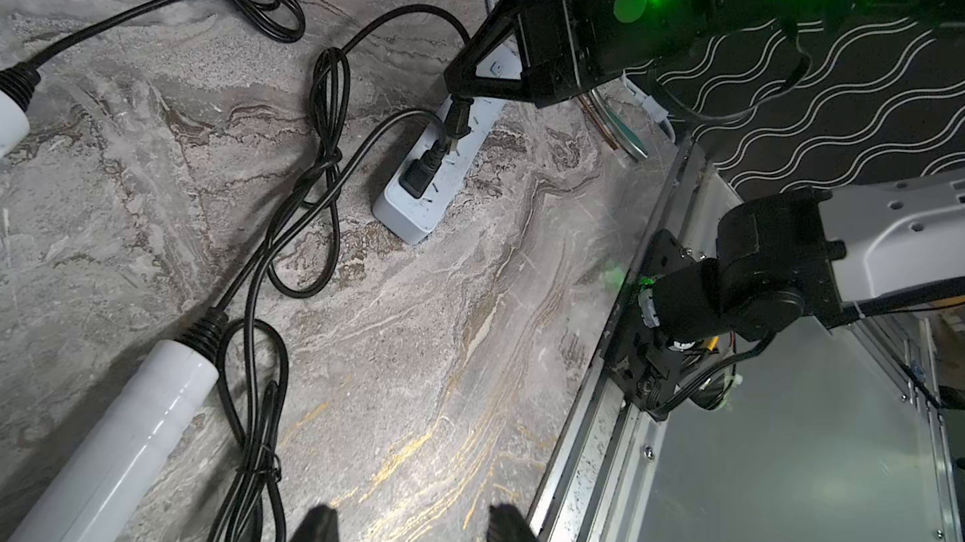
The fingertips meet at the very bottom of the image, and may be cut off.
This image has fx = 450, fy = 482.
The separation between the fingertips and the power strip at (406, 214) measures 9.2 inches.
